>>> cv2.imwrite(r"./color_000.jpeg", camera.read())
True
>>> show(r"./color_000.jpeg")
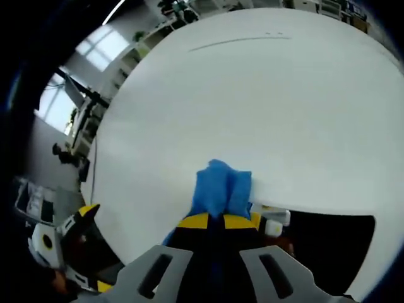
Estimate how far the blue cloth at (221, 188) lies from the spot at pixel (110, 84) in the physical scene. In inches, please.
209.5 in
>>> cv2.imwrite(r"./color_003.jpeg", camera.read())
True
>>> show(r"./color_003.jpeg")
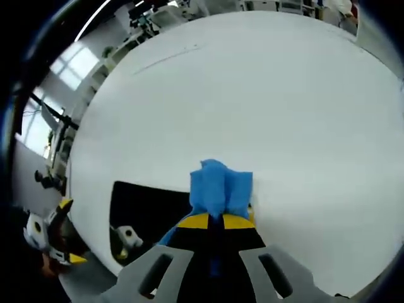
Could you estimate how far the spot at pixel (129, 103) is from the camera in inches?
11.2 in
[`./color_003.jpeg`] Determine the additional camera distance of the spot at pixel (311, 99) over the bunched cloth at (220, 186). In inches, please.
1.3 in
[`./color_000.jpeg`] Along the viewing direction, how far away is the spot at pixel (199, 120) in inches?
7.8 in
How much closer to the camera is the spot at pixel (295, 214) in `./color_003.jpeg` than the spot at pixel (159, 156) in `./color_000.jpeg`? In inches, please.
3.8 in
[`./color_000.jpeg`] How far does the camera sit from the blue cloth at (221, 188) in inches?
4.4 in
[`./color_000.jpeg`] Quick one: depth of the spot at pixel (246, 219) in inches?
3.6 in
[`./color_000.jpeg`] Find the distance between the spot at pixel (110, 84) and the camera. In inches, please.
128.2 in
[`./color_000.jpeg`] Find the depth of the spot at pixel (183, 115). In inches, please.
8.5 in
